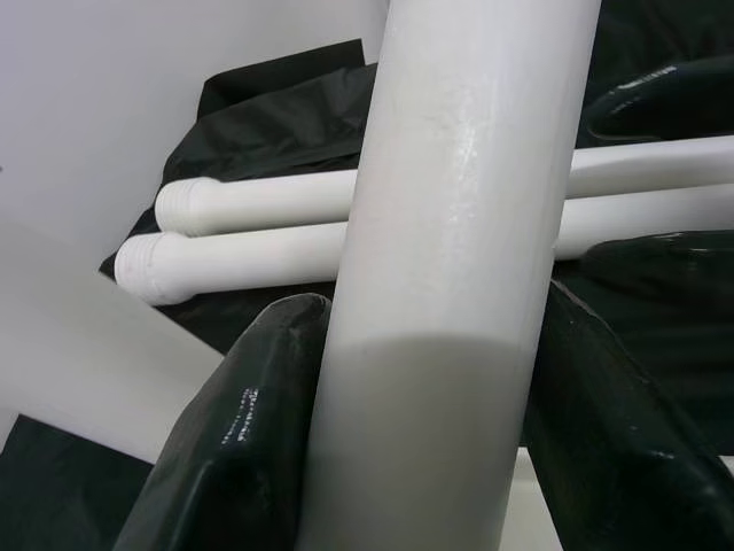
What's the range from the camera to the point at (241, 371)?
0.065 meters.
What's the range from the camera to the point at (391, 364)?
0.064 meters.
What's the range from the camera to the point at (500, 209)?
0.066 meters.
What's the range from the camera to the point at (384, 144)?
0.072 meters.
